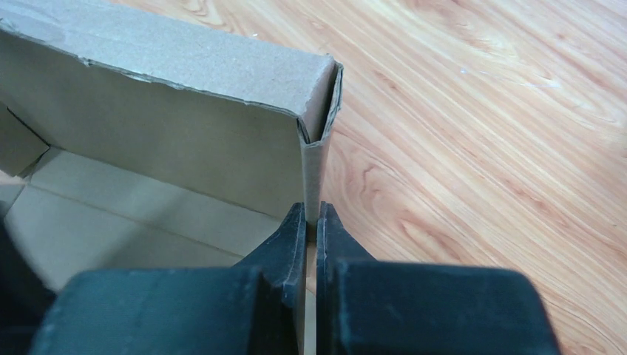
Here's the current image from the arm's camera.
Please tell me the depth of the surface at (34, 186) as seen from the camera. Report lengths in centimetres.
21.0 cm
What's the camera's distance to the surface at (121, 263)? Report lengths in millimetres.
197 mm
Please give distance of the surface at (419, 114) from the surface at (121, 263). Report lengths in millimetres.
240 mm
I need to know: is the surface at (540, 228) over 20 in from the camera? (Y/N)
N
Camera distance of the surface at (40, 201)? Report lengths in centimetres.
20.7 cm
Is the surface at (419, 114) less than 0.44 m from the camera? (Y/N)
Y
